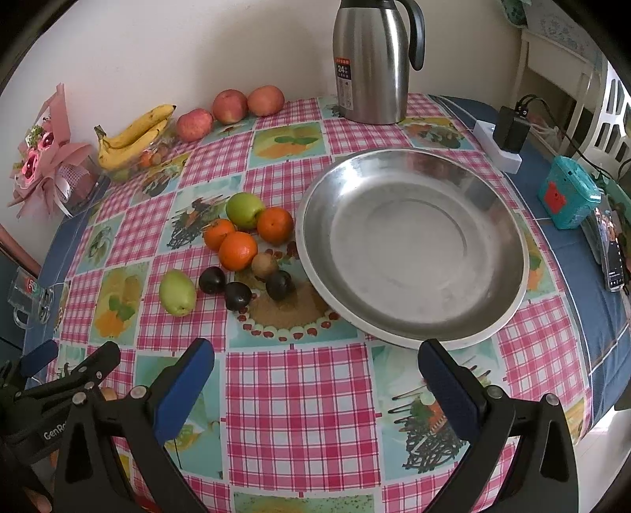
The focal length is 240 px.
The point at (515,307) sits 14.9 cm from the camera.
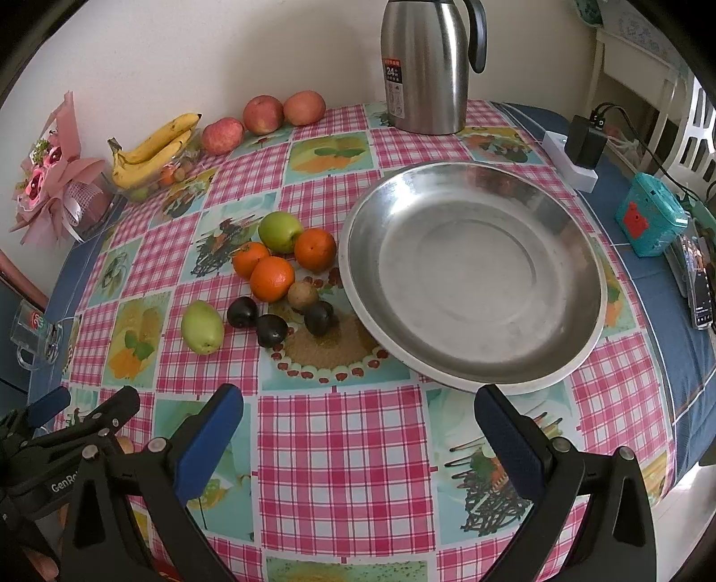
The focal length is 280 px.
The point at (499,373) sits 17.3 cm from the camera.
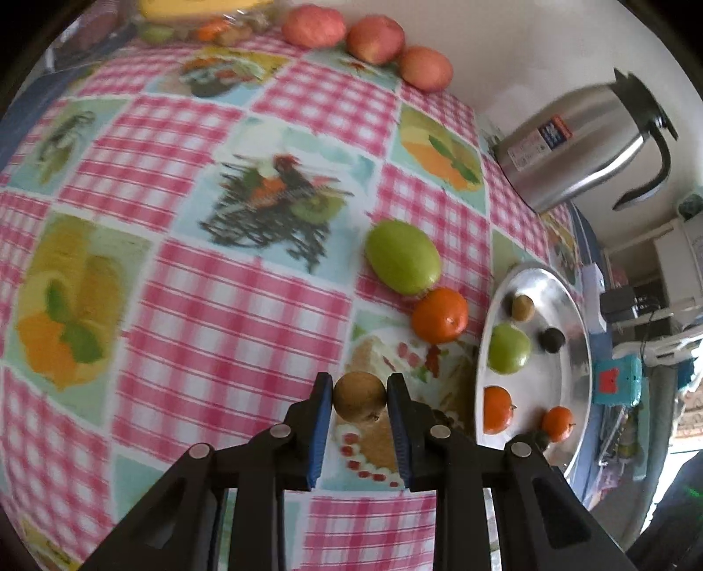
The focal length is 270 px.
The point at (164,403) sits 11.1 cm from the camera.
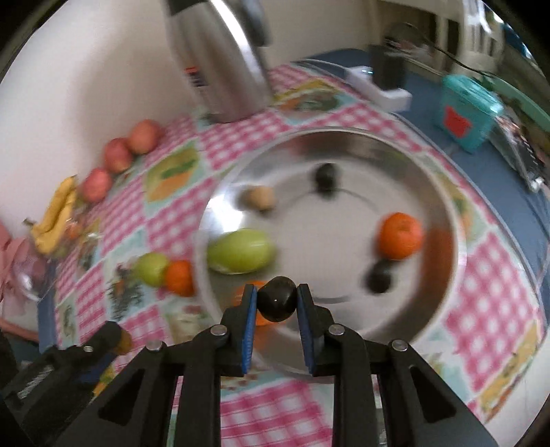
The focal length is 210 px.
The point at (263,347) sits 14.6 cm from the camera.
